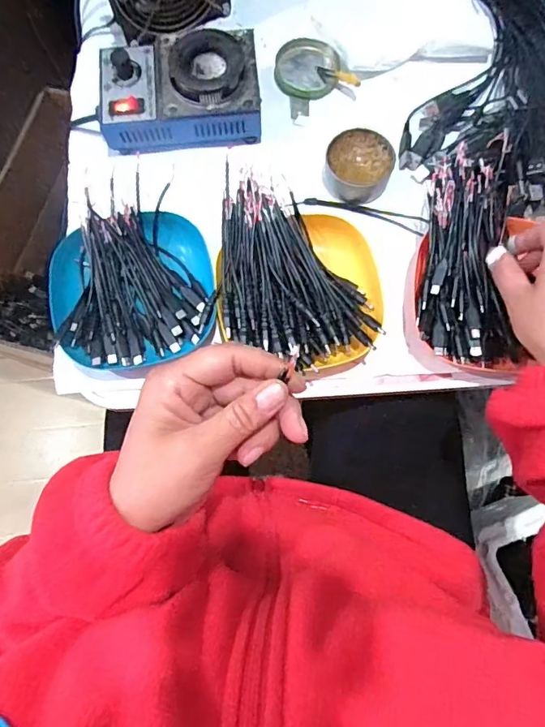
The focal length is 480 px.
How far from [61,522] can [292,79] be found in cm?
46.6

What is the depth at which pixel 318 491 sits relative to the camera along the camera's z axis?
472 millimetres

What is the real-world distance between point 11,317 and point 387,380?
679 mm

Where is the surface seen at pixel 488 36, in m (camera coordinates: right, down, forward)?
(0.220, -0.333, 0.490)

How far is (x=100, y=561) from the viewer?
0.815 ft

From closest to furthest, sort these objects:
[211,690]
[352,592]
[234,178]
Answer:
[211,690], [352,592], [234,178]

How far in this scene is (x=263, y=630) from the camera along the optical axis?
0.257 m

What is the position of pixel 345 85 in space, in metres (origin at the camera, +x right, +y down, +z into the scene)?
(0.074, -0.283, 0.490)

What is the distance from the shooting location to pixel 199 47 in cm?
44.3

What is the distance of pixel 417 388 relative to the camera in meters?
0.424

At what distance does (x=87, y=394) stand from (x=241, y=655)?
26.1cm

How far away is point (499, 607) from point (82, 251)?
0.580 metres

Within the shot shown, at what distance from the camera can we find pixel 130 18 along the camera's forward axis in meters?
0.481

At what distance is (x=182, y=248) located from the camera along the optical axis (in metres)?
0.439

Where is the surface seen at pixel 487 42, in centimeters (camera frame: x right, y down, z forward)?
(21.9, -32.6, 48.9)

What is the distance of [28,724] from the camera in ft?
0.688

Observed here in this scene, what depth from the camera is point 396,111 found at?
0.489 meters

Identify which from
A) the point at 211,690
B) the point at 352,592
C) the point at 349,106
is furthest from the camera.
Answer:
the point at 349,106

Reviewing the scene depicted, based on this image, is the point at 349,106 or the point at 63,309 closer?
the point at 63,309

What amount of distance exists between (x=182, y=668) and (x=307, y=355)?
0.772 ft

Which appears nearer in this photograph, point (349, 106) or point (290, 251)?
point (290, 251)

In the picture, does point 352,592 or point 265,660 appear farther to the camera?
point 352,592

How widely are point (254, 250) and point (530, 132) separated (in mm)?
276
